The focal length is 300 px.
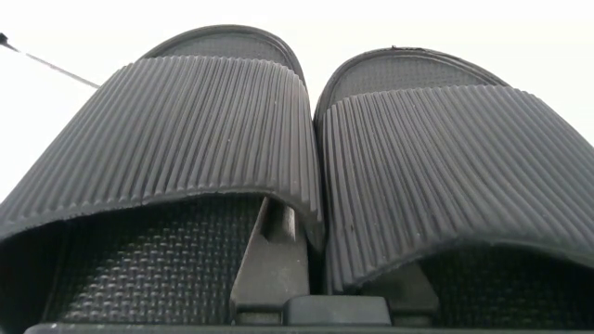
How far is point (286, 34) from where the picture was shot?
35.9 centimetres

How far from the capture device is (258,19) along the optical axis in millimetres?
380

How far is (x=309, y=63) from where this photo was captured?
32.8 centimetres

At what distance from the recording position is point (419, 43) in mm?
349

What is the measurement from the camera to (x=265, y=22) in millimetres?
376

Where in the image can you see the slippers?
(213, 121)
